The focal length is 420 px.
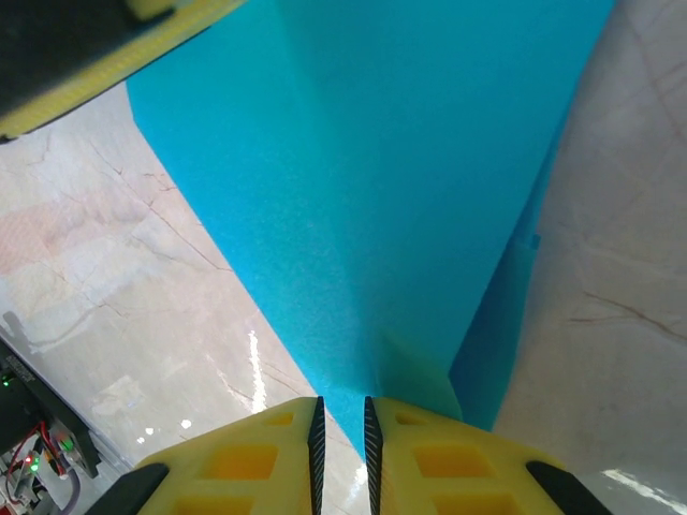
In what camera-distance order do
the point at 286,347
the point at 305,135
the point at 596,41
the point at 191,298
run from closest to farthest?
1. the point at 596,41
2. the point at 305,135
3. the point at 286,347
4. the point at 191,298

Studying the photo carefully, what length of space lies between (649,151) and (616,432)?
0.147 feet

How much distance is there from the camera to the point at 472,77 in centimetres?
5.6

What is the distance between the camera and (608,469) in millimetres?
71

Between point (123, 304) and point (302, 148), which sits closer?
point (302, 148)

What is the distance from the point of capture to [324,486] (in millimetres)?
133

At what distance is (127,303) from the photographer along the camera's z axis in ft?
0.554

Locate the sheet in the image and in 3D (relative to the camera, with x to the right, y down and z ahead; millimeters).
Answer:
(376, 193), at (6, -11, 72)

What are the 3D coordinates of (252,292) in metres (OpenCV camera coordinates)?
(-0.022, 0.008, 0.107)

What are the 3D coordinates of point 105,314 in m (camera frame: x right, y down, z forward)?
(-0.106, 0.025, 0.190)

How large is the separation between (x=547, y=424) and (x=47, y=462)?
48.5 centimetres

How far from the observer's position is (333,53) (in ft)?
0.215

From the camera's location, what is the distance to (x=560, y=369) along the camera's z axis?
6.8cm

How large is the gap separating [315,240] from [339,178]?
16 mm

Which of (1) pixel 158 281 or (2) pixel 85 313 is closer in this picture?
(1) pixel 158 281

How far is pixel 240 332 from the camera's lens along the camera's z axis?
4.89 inches

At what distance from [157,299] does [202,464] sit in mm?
97

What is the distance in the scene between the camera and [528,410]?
75mm
